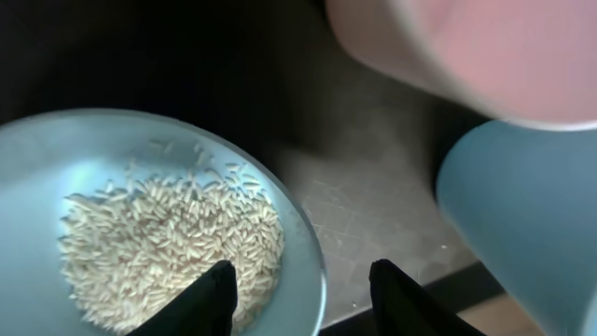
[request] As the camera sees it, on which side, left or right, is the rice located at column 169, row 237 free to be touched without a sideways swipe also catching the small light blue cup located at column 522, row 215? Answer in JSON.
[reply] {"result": "left"}
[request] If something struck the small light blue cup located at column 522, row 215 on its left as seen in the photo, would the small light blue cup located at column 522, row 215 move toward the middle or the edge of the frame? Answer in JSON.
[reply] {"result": "the edge"}
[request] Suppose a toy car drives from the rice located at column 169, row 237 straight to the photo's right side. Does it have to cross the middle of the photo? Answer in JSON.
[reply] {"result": "yes"}
